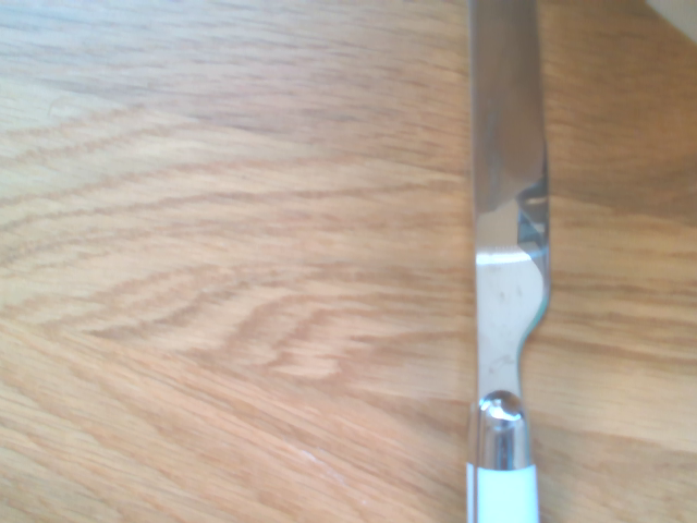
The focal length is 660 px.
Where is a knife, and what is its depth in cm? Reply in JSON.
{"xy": [509, 151], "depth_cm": 14.2}
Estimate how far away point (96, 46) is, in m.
0.14
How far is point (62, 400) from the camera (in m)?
0.14
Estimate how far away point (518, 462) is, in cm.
13.9
